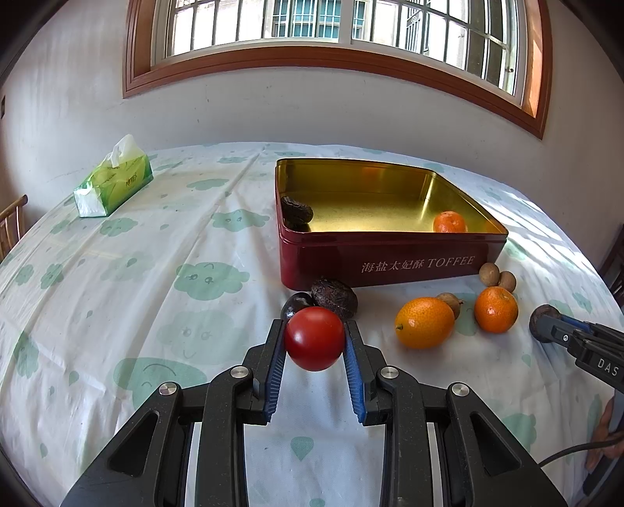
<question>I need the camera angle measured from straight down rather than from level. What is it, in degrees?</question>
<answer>51</answer>
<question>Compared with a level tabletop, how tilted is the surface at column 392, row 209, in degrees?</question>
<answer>1</answer>
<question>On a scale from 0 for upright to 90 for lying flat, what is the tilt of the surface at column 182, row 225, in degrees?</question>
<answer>90</answer>
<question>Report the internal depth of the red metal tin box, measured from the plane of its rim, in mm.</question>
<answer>48</answer>
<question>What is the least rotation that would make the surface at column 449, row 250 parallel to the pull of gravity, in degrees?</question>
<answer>2</answer>
